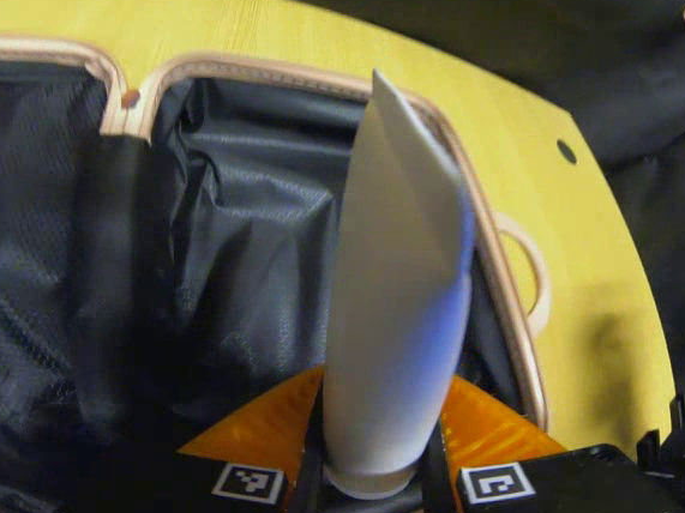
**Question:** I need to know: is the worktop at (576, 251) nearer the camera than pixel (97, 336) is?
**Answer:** nope

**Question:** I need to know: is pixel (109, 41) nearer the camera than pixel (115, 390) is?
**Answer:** nope

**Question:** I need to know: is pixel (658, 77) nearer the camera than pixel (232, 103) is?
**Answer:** nope

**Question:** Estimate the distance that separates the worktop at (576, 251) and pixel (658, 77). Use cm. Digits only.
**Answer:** 51.3

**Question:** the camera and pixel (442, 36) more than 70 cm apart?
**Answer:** nope

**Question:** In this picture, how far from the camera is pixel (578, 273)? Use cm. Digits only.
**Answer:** 41.1

